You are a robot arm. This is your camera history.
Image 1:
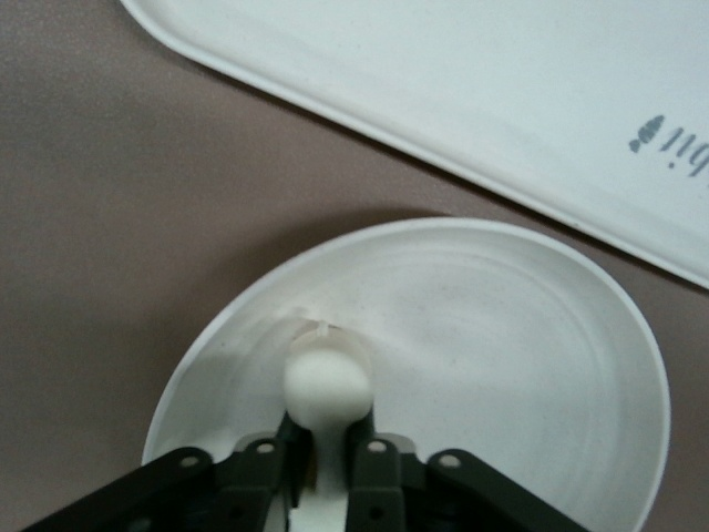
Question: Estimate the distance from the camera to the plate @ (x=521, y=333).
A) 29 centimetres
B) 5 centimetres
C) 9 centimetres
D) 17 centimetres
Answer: D

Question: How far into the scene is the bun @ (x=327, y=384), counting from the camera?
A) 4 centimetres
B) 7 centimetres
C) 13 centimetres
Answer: C

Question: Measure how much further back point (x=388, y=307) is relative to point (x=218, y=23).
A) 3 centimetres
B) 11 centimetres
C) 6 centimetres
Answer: A

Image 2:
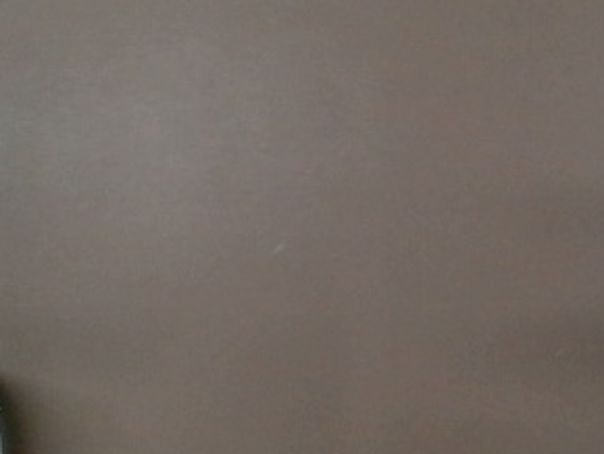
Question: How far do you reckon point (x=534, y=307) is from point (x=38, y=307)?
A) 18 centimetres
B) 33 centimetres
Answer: B

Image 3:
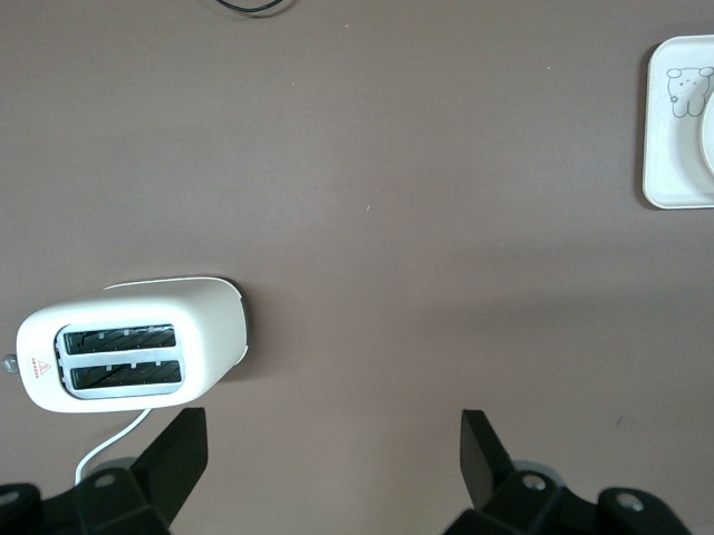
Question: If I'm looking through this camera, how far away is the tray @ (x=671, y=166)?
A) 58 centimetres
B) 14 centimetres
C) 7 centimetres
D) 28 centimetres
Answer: A

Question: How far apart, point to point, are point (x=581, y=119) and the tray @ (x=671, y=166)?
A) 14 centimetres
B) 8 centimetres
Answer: A

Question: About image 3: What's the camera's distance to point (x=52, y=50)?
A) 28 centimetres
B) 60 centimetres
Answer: B

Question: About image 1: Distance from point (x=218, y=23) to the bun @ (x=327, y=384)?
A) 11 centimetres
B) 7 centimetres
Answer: A

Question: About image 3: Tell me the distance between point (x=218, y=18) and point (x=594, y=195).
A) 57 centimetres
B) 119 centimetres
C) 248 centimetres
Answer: A

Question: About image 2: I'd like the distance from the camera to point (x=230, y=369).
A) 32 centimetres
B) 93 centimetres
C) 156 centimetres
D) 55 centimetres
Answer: D

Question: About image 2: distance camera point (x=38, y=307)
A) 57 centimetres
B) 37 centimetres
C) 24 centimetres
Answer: A

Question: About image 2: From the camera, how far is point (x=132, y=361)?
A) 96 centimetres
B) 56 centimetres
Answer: B

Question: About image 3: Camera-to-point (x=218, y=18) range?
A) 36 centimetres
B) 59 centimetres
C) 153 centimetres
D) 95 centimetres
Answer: B

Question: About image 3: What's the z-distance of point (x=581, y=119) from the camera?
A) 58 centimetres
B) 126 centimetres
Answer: A

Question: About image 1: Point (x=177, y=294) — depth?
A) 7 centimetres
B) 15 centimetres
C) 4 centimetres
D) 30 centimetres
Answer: B

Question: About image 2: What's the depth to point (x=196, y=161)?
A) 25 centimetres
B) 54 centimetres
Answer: B

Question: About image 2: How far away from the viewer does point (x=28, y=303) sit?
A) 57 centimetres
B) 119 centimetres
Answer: A

